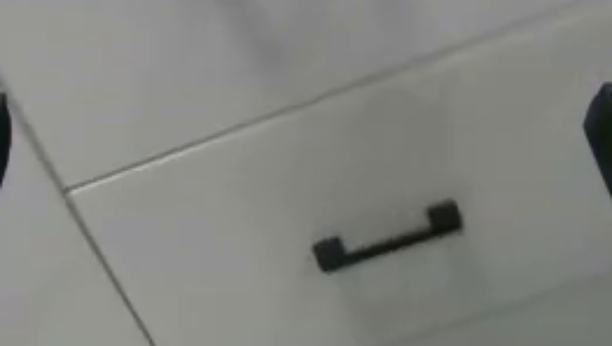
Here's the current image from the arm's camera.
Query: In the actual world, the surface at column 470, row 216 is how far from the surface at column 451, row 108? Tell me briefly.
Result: 85 millimeters or so.
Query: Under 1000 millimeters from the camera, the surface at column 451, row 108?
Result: yes
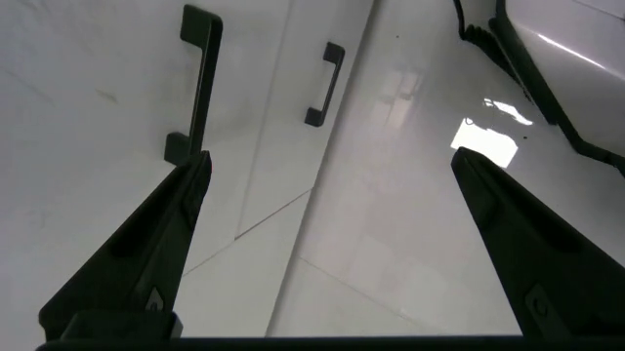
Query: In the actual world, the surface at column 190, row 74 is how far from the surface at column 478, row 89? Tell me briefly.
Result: 444 millimeters or so.
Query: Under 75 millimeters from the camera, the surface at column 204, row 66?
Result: no
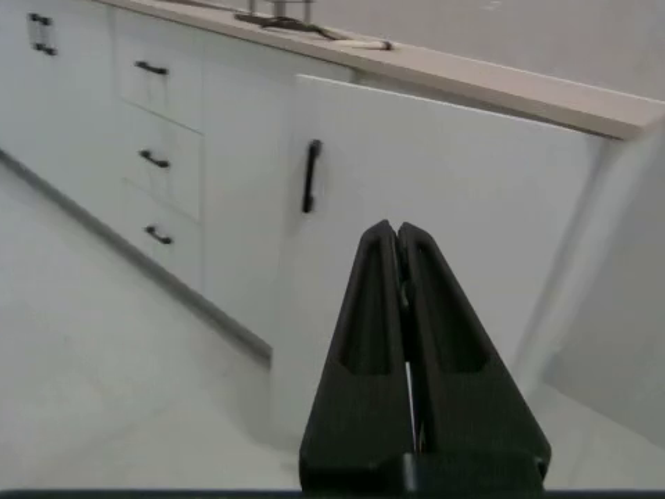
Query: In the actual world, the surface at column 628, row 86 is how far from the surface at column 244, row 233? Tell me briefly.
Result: 922 millimeters or so.
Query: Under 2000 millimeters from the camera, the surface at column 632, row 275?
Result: yes
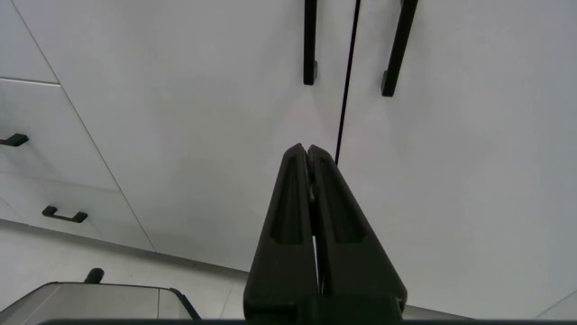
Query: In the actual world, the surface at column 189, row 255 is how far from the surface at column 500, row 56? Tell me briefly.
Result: 629 millimeters or so.
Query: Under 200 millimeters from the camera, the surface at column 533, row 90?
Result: no
